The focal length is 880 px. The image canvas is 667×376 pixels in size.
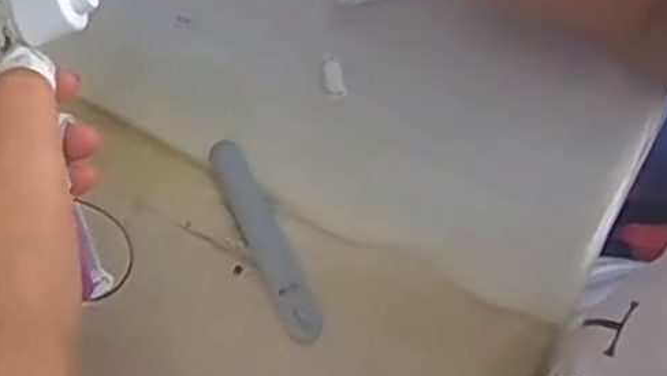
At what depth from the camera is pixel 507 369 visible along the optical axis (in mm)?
396

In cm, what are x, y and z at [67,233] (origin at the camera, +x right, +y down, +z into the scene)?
(-7.8, 1.3, 25.2)

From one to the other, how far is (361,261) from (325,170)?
4.5cm

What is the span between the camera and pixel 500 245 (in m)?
0.408

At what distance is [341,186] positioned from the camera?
1.323ft

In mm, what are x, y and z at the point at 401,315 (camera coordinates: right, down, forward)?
(28, 55, 392)

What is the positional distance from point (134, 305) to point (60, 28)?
0.151m

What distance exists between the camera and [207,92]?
1.340 feet

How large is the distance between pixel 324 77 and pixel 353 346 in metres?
0.126

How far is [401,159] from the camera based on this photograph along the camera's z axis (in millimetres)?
414

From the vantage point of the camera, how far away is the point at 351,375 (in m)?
0.385

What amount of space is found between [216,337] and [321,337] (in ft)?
0.150

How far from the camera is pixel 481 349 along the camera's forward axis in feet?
1.299

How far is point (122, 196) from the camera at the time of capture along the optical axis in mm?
390

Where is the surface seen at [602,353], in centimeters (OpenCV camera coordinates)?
(9.1, 5.6, 31.7)

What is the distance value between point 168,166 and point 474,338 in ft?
0.510

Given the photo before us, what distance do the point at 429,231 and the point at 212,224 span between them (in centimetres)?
9.7

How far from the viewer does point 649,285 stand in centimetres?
32.1
